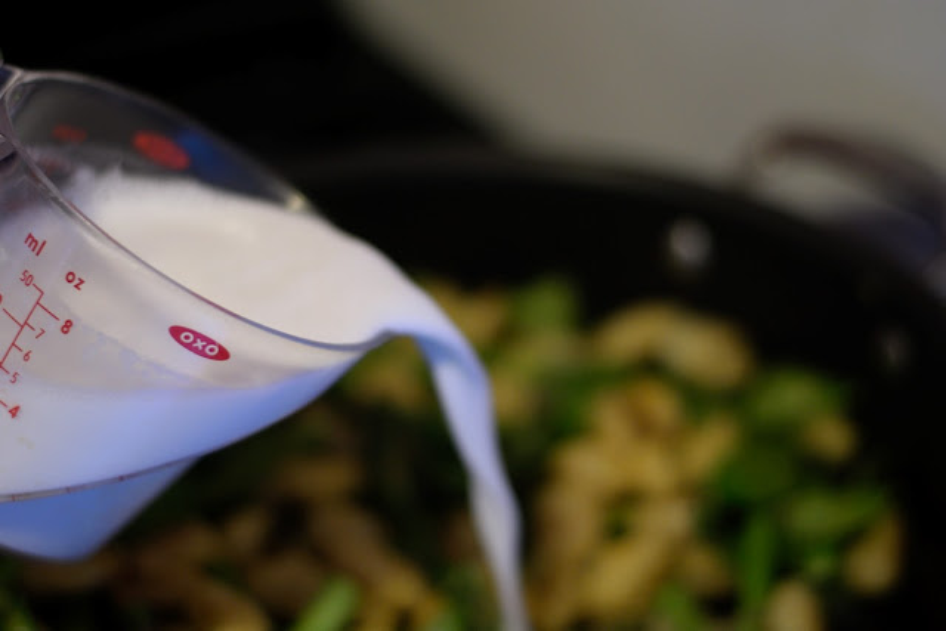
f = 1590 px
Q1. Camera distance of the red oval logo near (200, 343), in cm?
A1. 33.7

